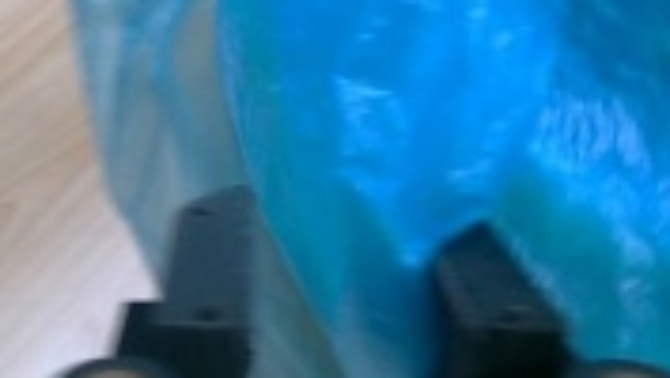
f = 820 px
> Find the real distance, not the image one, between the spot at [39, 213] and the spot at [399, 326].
27.2 cm.
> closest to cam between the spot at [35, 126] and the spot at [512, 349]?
The spot at [512, 349].
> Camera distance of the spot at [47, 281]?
31.2 cm.
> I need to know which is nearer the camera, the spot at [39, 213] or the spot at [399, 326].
The spot at [399, 326].
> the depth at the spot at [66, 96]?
37.6 cm.
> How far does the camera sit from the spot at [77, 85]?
38.3 cm.
